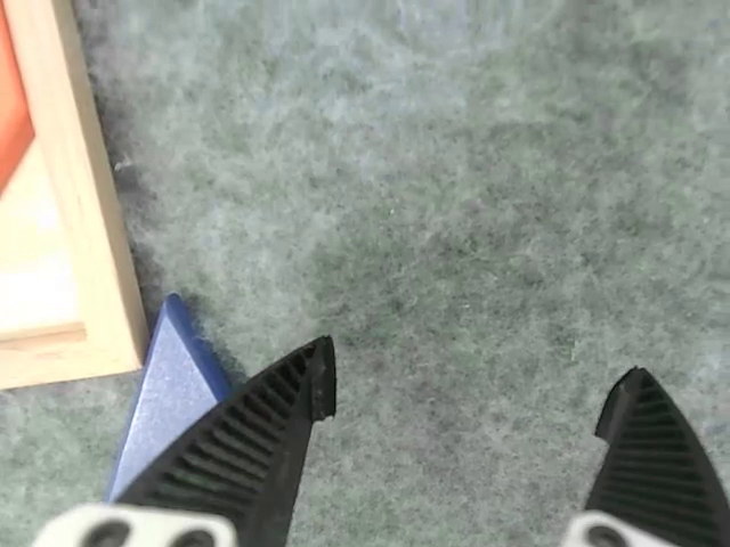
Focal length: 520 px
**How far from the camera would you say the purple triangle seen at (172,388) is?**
About 128 mm

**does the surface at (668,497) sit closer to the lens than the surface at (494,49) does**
Yes

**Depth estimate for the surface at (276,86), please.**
About 119 mm

